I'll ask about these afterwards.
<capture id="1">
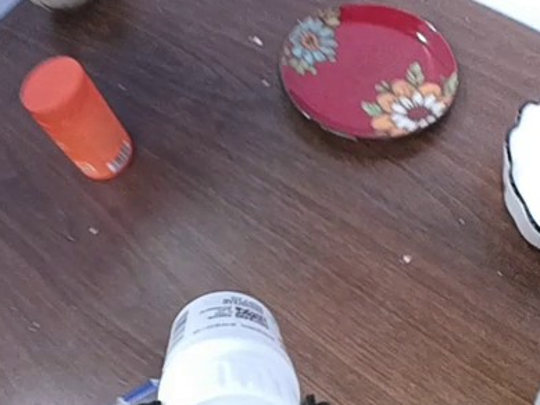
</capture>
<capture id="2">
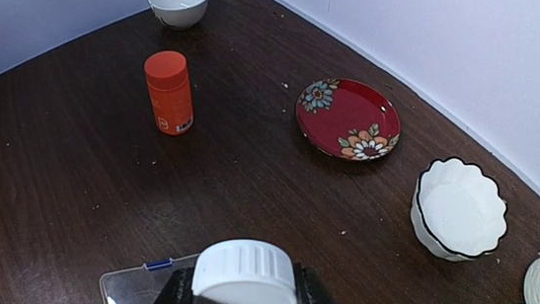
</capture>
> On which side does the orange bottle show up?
left
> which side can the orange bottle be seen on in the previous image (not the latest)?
left
